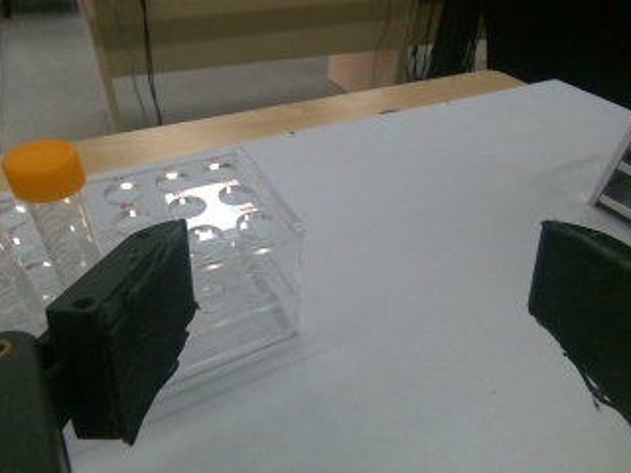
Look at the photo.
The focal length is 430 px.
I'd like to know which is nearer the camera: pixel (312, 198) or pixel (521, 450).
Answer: pixel (521, 450)
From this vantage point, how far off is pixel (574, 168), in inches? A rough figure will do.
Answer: about 15 inches
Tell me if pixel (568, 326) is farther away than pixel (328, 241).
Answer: no
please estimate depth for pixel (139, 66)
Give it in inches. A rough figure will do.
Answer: about 54 inches
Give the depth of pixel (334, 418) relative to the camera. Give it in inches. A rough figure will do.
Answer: about 8 inches
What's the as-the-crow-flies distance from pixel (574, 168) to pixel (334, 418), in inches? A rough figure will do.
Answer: about 13 inches
